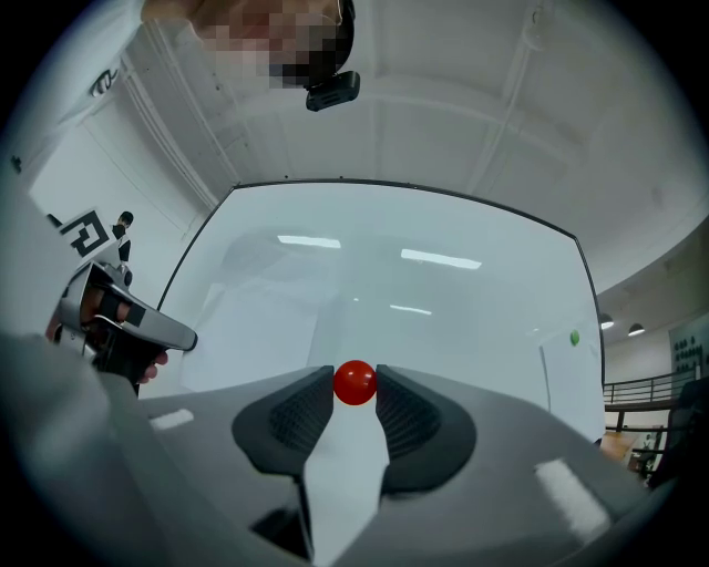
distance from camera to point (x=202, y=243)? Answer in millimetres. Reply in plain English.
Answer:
Relative to the camera, point (x=202, y=243) sits at a depth of 379mm.
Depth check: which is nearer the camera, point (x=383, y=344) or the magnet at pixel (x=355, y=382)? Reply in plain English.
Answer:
The nearer to the camera, of point (x=383, y=344) and the magnet at pixel (x=355, y=382), is the magnet at pixel (x=355, y=382).
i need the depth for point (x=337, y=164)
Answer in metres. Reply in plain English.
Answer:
The camera is separated from point (x=337, y=164) by 2.210m.
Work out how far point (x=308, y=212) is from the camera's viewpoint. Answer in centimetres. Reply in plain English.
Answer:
Along the camera's viewing axis, point (x=308, y=212) is 36.8cm out.
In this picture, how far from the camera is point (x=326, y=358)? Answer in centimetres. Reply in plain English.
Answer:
In this image, the depth of point (x=326, y=358) is roughly 23.0cm.
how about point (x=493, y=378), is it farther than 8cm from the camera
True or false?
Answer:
True.
